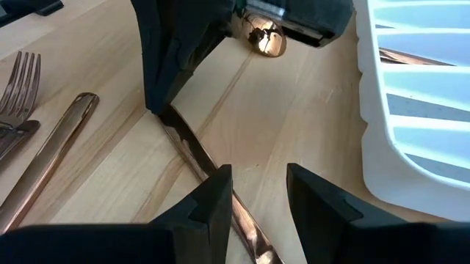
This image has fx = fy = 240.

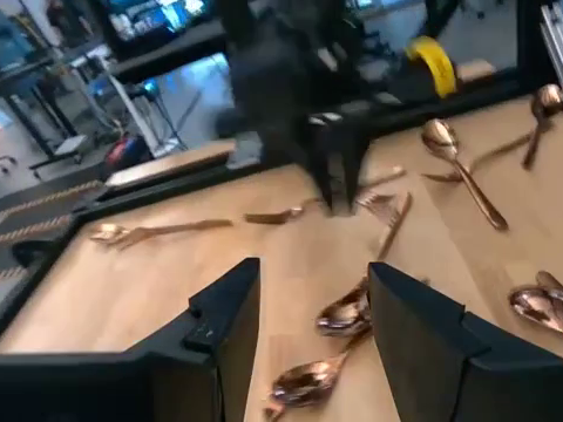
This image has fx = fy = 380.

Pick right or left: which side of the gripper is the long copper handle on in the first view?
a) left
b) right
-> a
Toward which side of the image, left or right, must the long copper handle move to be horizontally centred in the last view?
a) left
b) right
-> a
